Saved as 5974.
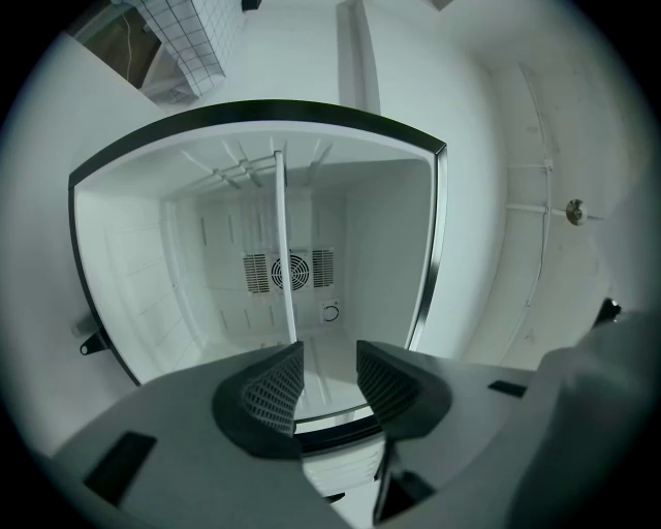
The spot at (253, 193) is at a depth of 27.2cm.
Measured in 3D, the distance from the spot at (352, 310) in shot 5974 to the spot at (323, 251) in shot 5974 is 15.1cm.
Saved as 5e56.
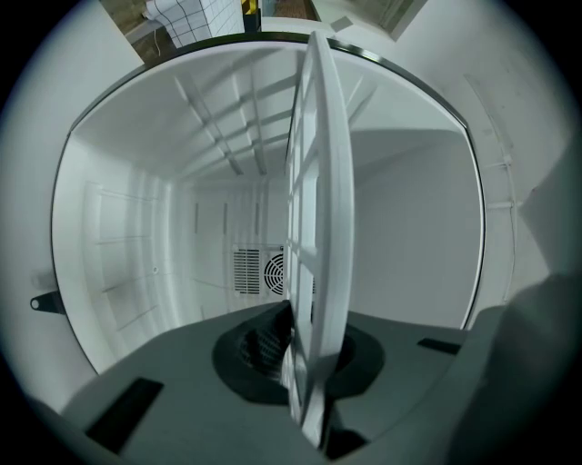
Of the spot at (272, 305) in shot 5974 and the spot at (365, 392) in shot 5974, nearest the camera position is the spot at (365, 392) in shot 5974.
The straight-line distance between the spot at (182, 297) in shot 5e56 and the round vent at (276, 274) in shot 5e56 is 21.8cm.
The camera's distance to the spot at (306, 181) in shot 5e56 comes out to 7.9cm.
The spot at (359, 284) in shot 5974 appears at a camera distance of 31.1cm.
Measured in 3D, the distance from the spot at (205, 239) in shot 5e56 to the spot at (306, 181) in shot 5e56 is 24.0cm.
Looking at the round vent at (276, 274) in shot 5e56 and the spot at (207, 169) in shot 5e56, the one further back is the round vent at (276, 274) in shot 5e56.
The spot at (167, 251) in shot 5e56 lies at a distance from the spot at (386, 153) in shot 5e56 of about 39.8cm.
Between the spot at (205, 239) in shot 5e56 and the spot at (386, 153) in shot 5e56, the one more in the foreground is the spot at (386, 153) in shot 5e56.
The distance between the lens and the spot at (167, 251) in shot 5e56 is 22.4cm.
